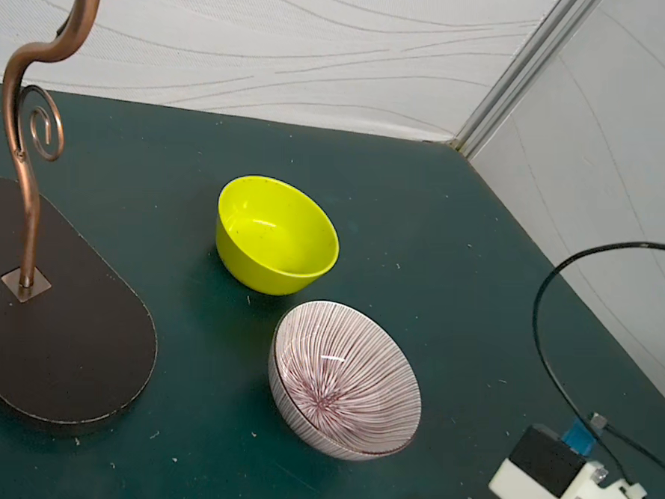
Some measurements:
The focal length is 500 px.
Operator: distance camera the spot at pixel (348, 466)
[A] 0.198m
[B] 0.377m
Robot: [B]
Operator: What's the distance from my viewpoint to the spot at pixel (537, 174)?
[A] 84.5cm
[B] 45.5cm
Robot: [A]
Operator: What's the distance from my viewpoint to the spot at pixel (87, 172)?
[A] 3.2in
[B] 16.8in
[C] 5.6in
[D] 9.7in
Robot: [B]
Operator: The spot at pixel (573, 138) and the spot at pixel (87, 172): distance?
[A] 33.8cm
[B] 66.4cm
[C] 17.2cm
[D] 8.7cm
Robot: [B]
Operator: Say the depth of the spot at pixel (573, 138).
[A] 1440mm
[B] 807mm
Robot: [B]
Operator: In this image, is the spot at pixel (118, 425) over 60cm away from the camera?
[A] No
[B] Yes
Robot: [A]
